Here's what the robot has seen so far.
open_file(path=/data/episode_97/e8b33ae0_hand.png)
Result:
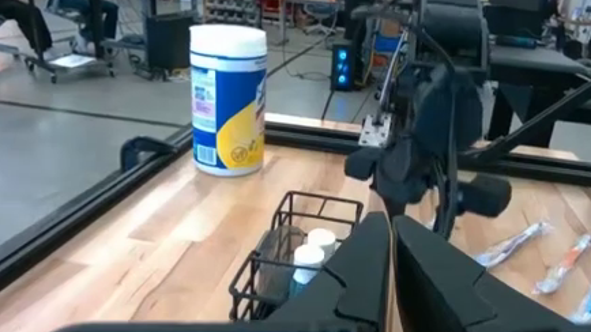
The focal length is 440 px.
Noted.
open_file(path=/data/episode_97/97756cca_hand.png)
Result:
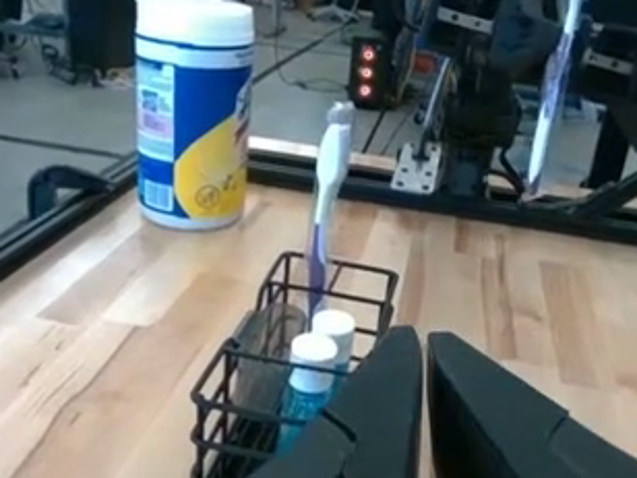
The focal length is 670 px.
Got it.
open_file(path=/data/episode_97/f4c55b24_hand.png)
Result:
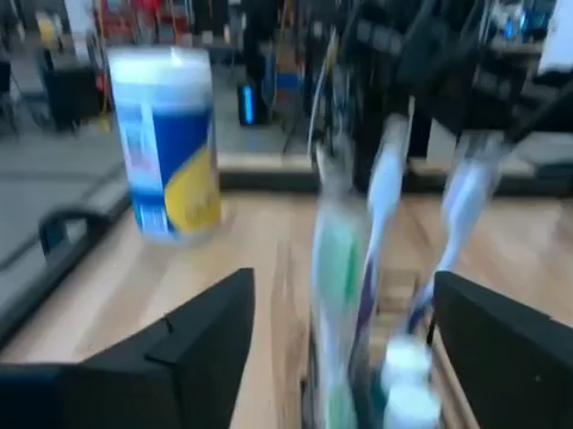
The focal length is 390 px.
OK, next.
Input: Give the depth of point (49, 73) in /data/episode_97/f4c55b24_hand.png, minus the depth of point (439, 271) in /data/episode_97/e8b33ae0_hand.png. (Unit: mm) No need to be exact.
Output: 3306 mm.
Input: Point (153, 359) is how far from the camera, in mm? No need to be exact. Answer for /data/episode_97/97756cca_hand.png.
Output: ~406 mm.
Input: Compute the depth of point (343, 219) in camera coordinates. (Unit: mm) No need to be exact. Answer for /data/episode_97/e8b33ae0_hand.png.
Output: ~462 mm.
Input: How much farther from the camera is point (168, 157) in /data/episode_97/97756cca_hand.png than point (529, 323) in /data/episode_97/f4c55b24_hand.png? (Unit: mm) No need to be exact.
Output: 451 mm.
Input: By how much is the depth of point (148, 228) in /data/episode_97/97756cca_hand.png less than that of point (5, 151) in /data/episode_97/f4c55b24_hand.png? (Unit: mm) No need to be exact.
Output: 2716 mm.
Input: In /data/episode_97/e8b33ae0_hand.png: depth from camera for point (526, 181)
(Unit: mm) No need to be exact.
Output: ~545 mm.
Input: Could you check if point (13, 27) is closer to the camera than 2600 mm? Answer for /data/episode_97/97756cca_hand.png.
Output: Nope.
